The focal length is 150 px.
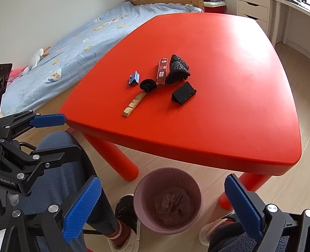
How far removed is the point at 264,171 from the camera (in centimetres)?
17.7

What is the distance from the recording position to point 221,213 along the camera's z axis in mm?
507

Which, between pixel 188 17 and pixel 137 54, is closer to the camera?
pixel 137 54

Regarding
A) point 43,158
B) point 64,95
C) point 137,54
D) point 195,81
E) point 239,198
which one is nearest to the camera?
point 239,198

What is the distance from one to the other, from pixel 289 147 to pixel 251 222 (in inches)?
6.91

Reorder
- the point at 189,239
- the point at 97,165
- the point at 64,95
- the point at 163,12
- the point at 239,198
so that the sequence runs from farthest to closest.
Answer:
the point at 163,12
the point at 97,165
the point at 64,95
the point at 189,239
the point at 239,198

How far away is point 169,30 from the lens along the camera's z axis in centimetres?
47.4

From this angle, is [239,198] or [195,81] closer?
[239,198]

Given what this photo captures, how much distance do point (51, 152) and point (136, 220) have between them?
54.8 centimetres

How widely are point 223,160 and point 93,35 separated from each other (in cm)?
121.7

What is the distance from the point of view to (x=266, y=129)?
18.6 cm

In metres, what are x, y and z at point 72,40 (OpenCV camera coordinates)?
(-0.784, -0.822, 1.135)

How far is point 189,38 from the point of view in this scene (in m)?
0.40

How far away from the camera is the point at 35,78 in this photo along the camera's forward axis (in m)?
0.83

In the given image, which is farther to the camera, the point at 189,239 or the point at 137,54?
the point at 189,239

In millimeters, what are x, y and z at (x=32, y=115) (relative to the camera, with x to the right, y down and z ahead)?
(-184, -19, 175)

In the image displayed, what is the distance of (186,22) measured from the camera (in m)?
0.51

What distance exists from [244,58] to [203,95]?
0.576 feet

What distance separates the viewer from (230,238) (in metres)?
0.17

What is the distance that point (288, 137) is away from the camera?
167 millimetres

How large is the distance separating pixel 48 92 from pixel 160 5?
3.545 feet

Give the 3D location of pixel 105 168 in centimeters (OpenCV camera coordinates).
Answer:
(-26.4, 22.5, 75.6)

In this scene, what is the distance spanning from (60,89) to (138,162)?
1.766ft
